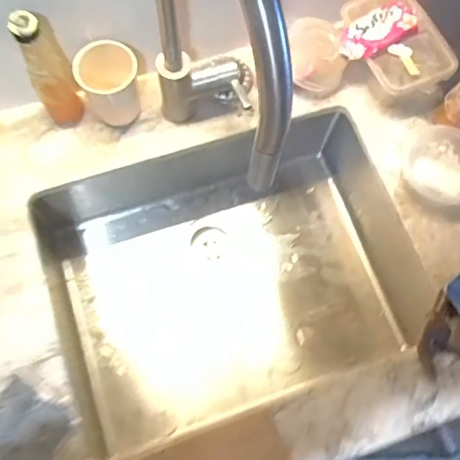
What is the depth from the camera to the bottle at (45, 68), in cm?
60.8
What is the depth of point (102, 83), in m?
0.630
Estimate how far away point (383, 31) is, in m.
0.695
